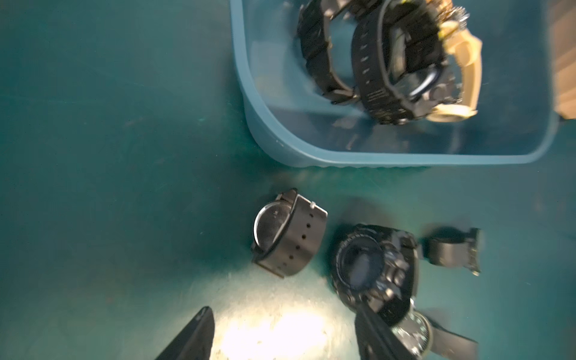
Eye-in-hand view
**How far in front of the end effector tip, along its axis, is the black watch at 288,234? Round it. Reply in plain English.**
Ignoring sideways offset, the black watch at 288,234 is ahead of the fingertips along the approach axis by 2 centimeters.

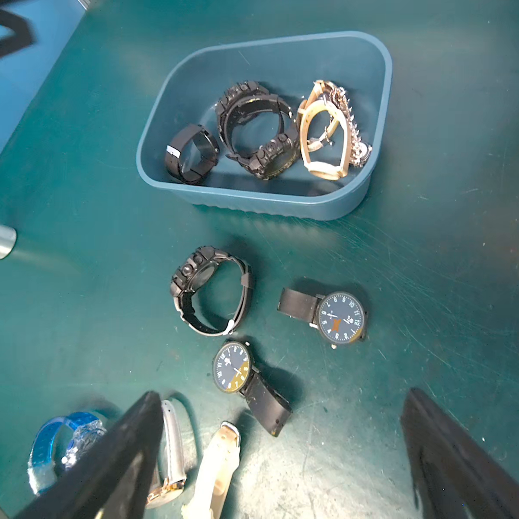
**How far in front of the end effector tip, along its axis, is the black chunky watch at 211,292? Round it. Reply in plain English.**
Ignoring sideways offset, the black chunky watch at 211,292 is ahead of the fingertips along the approach axis by 19 centimeters.

